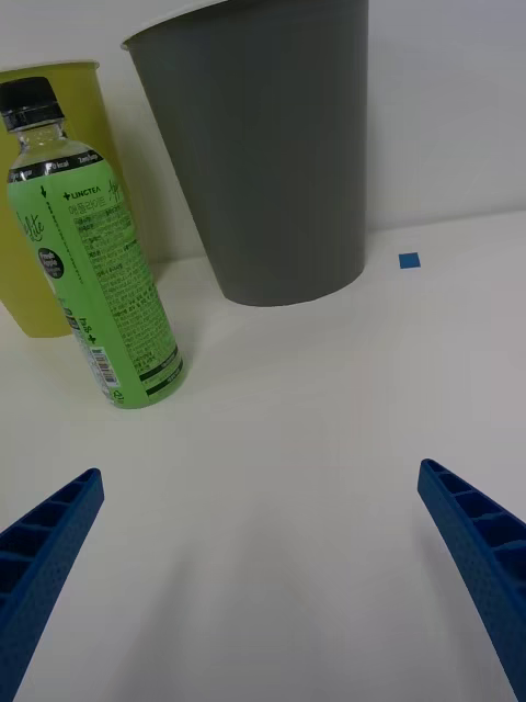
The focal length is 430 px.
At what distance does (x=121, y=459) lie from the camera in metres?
0.27

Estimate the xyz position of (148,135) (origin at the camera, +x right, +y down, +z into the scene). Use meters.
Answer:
(-0.133, -0.255, 0.502)

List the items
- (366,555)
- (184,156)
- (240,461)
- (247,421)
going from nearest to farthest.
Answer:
(366,555) → (240,461) → (247,421) → (184,156)

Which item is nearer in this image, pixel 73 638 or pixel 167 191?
pixel 73 638

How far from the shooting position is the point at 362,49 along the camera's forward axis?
329 millimetres

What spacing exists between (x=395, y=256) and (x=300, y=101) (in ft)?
0.64

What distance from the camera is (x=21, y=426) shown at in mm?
326

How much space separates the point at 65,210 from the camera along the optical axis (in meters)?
0.24

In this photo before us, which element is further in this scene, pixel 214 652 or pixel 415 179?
pixel 415 179

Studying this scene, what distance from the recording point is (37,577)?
99mm

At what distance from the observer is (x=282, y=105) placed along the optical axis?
0.31 metres

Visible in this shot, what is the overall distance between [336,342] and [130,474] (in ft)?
0.58

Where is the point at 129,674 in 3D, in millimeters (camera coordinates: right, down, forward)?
(-51, 125, 166)

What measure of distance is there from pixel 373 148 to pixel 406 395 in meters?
0.33

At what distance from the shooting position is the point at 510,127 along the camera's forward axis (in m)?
0.44

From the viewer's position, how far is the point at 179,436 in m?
0.28

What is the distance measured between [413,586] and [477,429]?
0.321 feet

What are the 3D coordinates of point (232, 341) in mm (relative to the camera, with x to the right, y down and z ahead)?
(-24, -9, 369)

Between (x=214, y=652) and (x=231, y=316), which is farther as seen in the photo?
(x=231, y=316)

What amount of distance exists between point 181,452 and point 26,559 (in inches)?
6.43

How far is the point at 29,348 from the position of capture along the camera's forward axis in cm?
44.7

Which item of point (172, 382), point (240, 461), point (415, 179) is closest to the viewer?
point (240, 461)

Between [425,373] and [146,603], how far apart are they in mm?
208
